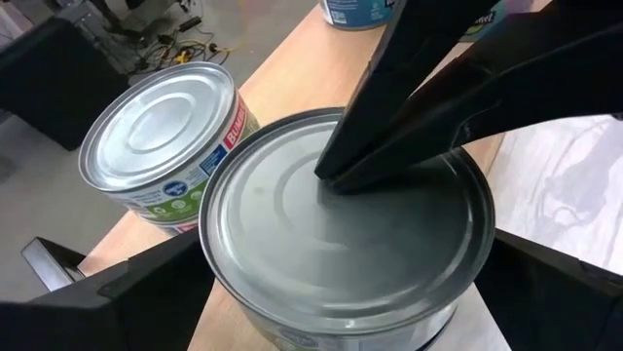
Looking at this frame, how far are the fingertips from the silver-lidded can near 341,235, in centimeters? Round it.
2 cm
